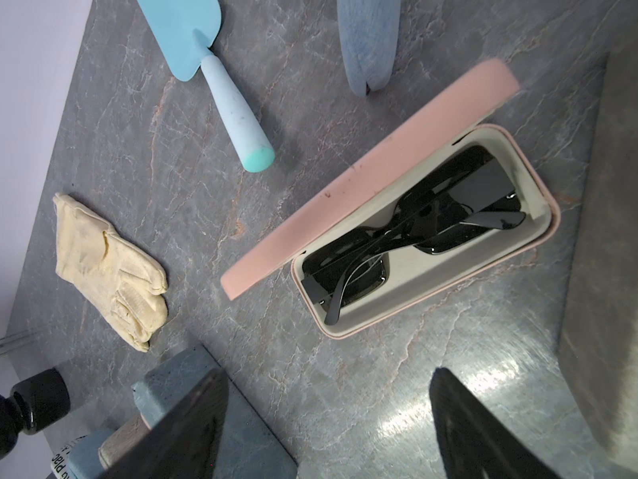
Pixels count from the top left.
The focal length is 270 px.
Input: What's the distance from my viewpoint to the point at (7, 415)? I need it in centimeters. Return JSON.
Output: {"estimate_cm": 45.2}
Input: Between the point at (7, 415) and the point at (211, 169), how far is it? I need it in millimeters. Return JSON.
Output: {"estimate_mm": 552}
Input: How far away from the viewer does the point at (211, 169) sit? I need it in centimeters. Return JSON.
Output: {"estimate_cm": 25.5}
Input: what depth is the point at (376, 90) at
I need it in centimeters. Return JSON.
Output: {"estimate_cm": 17.4}
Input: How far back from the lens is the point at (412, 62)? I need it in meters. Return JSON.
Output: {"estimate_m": 0.163}
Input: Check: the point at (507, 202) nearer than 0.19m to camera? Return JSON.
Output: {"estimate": true}
